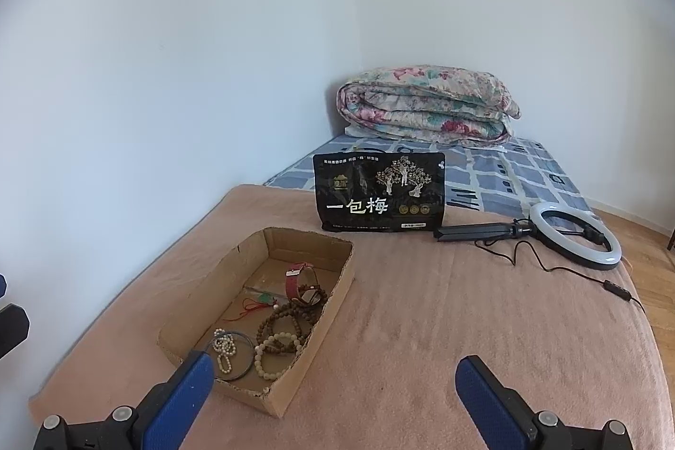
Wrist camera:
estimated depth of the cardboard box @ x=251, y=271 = 46 cm
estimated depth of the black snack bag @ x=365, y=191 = 52 cm
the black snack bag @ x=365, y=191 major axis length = 24 cm
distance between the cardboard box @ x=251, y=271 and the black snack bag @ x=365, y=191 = 24 cm
